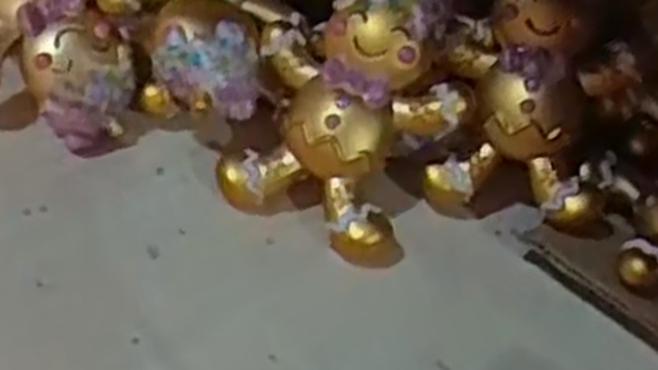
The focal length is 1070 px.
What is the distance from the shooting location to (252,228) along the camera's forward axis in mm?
435

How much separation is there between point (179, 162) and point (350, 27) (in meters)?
0.094

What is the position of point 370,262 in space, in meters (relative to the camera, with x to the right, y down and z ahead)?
(0.017, 0.032, 0.436)

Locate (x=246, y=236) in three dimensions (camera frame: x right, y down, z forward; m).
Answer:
(-0.033, 0.021, 0.431)

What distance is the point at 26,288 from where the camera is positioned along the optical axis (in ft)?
1.299

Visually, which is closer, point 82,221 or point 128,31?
point 82,221

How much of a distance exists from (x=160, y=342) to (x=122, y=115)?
116 millimetres

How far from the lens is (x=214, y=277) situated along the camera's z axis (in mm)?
414

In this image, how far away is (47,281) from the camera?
400 millimetres

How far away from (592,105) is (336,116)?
11.7 cm

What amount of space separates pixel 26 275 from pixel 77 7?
0.121m

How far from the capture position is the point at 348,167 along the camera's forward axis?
43.1cm

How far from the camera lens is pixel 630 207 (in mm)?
463

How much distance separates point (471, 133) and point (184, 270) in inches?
5.32

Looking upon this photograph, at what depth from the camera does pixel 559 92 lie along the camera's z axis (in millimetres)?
449

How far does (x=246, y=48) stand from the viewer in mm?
439

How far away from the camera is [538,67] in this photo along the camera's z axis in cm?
44.7

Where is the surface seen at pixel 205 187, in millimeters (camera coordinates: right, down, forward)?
(-52, 1, 452)

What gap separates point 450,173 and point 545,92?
0.051 m
